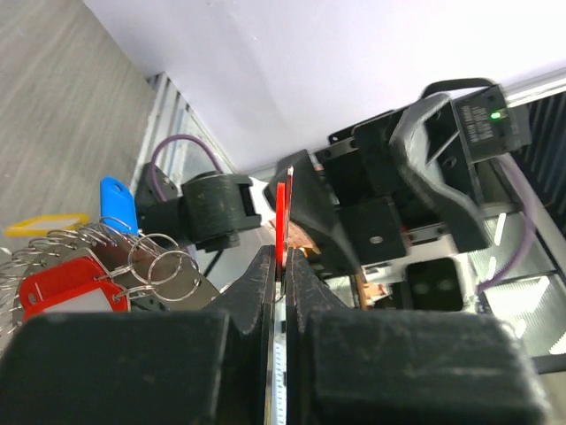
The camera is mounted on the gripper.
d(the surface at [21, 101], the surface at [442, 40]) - 62 centimeters
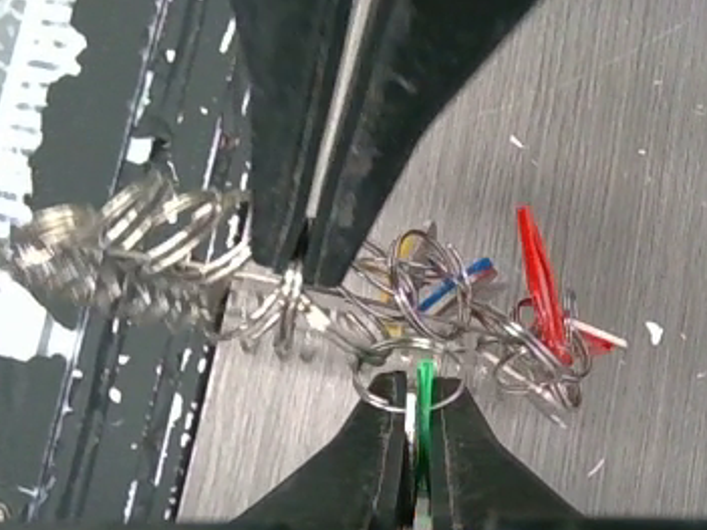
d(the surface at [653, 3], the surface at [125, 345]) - 29 centimeters
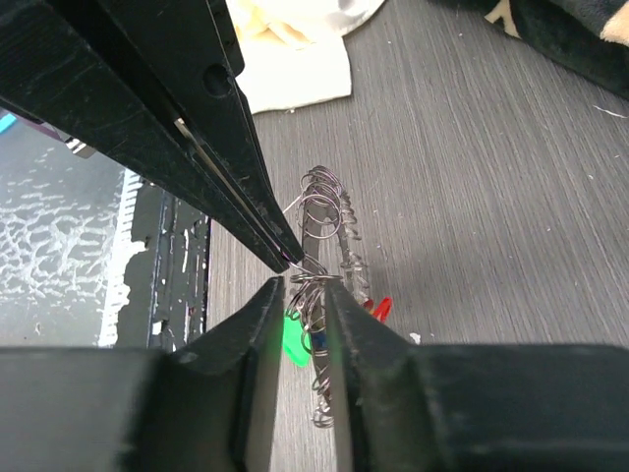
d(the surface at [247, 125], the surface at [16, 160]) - 65 centimeters
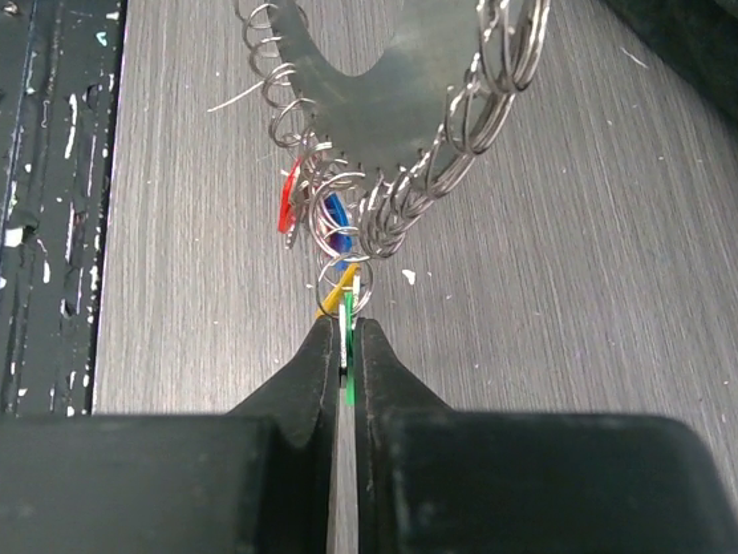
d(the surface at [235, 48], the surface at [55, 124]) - 14 centimeters
